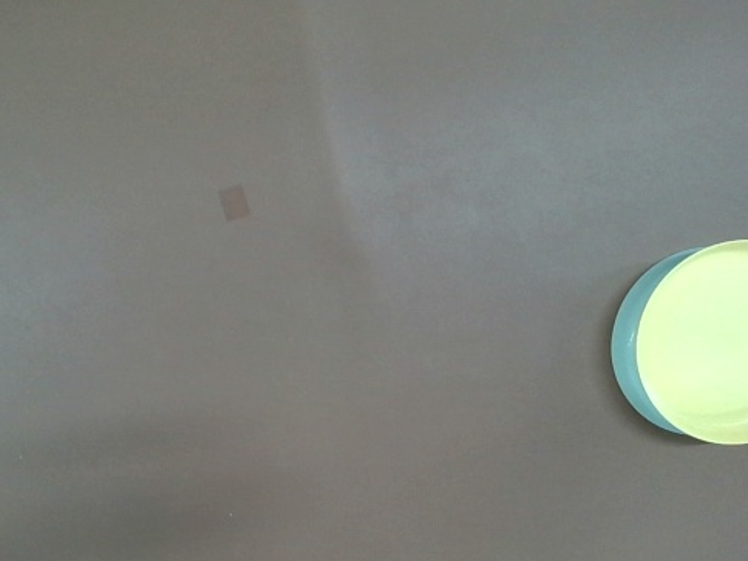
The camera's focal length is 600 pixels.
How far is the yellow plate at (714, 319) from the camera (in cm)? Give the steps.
Real size: about 17.8 cm
Edges: (712, 246), (712, 441)
Apparent size = 441 - 246 = 195 px
Distance = focal length * real size / apparent size = 600 * 17.8 / 195 = 54.8 cm
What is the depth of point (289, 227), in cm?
56.4
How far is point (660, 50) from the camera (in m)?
0.538
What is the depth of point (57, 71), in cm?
55.4
